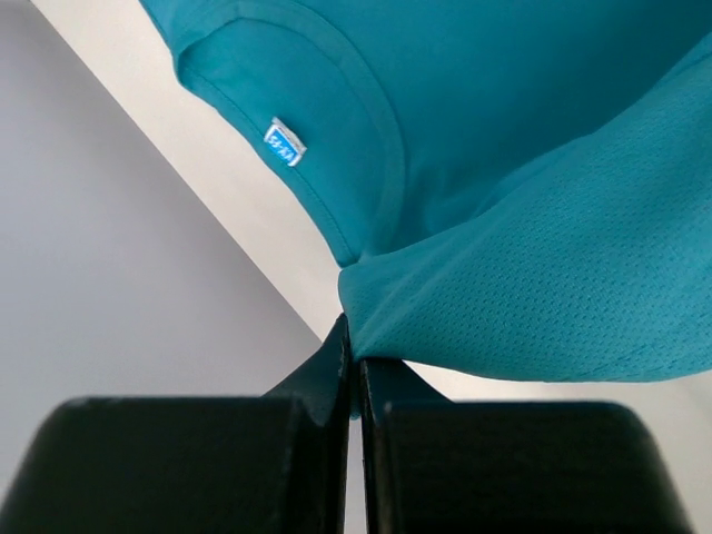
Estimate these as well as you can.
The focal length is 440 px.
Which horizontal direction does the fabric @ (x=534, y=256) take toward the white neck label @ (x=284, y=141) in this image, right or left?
left

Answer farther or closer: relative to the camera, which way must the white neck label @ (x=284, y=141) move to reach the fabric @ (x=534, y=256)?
closer

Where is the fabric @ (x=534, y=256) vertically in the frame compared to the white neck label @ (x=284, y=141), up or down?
down

